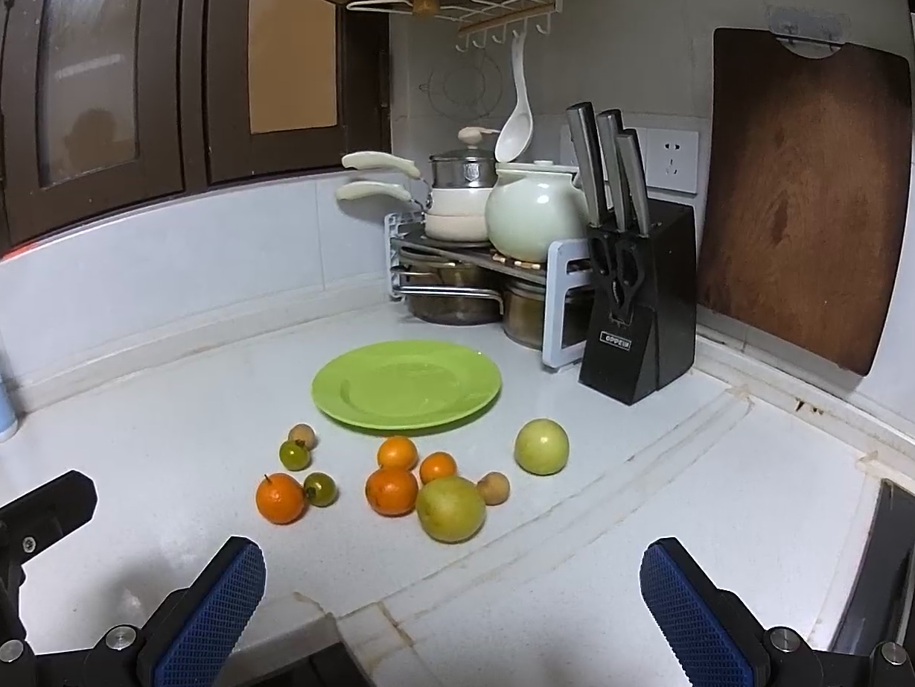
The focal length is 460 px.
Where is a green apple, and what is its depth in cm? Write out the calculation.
Position in the image: (541, 447)
Edge pixels: (542, 418), (542, 476)
Size in pixels = 476 − 418 = 58 px
Physical size ≈ 5.1 cm
Depth = focal length × physical size ÷ size in pixels = 460 × 5.1 ÷ 58 = 40.4 cm
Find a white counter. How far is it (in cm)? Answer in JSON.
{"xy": [595, 562], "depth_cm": 31.4}
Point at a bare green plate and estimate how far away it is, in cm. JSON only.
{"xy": [406, 384], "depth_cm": 55.3}
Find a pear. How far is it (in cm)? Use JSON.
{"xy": [451, 507], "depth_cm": 31.9}
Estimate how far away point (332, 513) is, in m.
0.364
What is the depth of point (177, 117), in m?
0.550
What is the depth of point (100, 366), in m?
0.575
